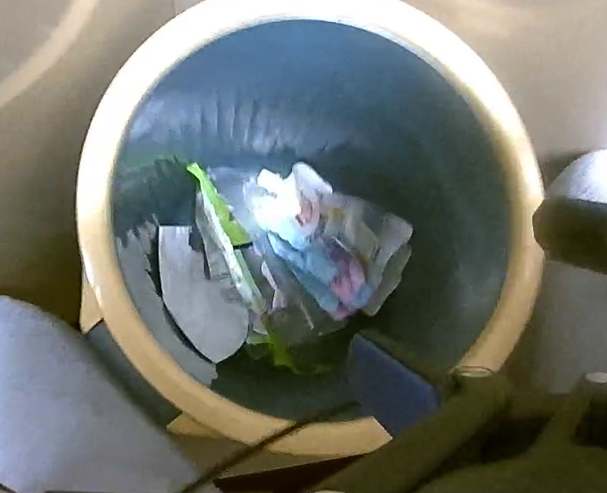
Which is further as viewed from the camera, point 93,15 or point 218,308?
point 218,308

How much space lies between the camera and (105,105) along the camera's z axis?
305 mm

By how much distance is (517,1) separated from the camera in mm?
329

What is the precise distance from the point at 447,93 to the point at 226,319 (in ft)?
0.865

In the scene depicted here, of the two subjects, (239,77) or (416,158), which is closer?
(239,77)

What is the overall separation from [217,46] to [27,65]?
0.416 feet

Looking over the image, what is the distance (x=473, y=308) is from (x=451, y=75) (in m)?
0.152

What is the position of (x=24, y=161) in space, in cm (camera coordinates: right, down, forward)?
(-15.8, -4.8, 30.7)

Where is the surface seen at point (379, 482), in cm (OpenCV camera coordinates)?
(1.1, 3.0, 7.1)

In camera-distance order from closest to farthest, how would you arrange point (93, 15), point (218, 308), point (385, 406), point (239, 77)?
point (385, 406) < point (93, 15) < point (239, 77) < point (218, 308)

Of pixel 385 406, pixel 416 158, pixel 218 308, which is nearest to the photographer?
pixel 385 406

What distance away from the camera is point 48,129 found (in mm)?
316

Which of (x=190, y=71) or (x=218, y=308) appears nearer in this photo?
(x=190, y=71)

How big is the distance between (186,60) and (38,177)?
4.70 inches

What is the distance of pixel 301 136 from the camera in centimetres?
50.2

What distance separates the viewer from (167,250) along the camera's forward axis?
51.5 centimetres

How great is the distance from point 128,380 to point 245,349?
210mm

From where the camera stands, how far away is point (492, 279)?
0.370m

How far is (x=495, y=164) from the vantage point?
0.370 metres

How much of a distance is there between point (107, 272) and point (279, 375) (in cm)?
22.9

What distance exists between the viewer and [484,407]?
9.1 centimetres

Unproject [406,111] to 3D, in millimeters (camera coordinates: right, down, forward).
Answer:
(78, -96, 420)

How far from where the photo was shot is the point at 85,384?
0.906 feet
